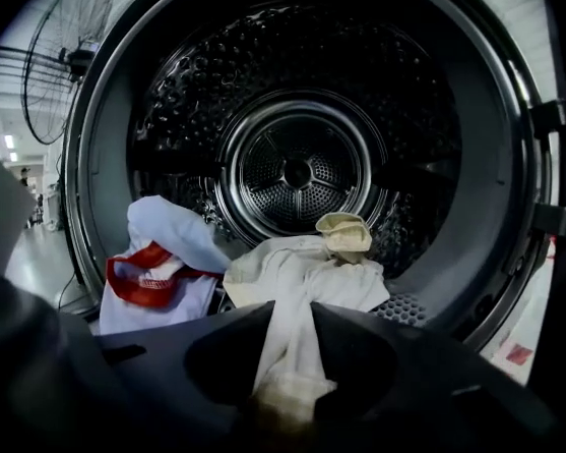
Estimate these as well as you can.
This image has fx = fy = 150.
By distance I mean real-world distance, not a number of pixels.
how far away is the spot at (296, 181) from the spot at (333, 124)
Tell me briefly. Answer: approx 8.8in
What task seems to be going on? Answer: The gripper seems to be loading or unloading laundry.
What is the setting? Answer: It is the open front of a laundry machine in a bright indoor space.
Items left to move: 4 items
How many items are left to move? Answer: There are 4 items left to move.
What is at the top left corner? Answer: A wire fan guard.
